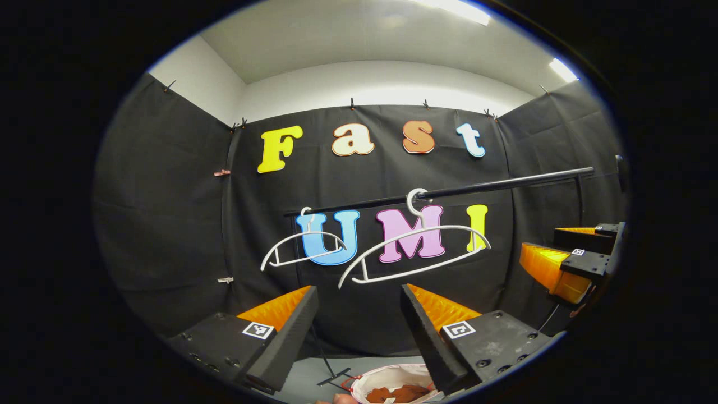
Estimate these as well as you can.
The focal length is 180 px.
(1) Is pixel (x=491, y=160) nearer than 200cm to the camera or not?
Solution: Yes
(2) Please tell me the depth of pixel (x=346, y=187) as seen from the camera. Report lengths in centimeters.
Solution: About 97.5cm
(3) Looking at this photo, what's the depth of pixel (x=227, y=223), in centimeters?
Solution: About 82.8cm
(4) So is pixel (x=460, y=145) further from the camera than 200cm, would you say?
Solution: No
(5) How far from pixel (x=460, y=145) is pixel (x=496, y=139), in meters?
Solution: About 0.387m
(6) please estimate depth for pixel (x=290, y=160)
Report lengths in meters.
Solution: About 1.001m
